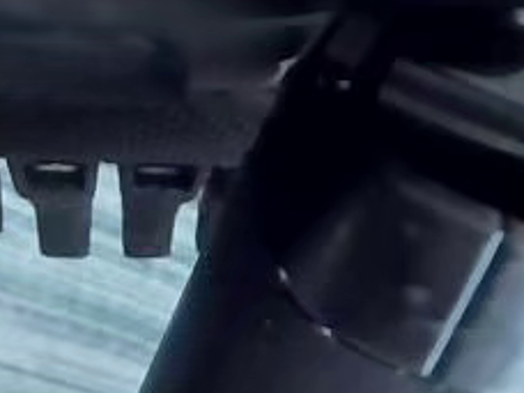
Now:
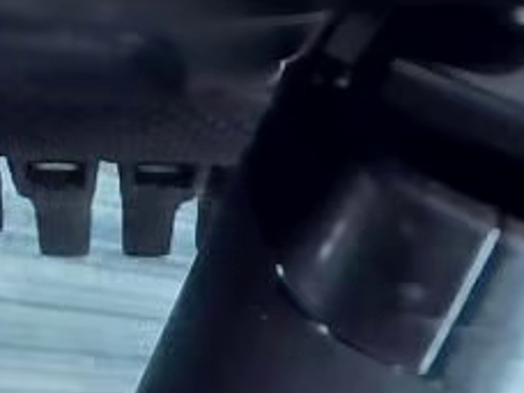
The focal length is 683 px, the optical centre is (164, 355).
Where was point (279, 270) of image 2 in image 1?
on the gripper
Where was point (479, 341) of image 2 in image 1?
moved
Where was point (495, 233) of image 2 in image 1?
on the gripper
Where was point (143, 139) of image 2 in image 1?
on the gripper
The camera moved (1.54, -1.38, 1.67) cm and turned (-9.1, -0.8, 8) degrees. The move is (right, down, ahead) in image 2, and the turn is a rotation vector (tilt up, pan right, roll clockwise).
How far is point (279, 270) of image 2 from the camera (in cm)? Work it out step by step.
In image 1: it moves with the camera, so can't triangulate
Depth: about 4.8 cm
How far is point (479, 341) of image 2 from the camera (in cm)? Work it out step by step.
In image 1: it moved, so can't triangulate
Depth: about 4.5 cm
